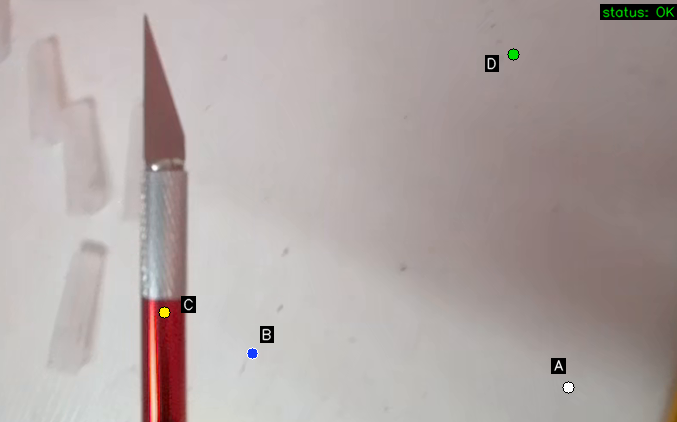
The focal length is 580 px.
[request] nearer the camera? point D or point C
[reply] Point C
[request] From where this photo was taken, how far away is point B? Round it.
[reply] About 20 centimetres
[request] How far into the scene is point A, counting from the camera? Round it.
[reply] About 19 centimetres
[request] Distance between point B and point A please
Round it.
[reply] About 9 centimetres
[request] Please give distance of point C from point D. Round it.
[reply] About 14 centimetres
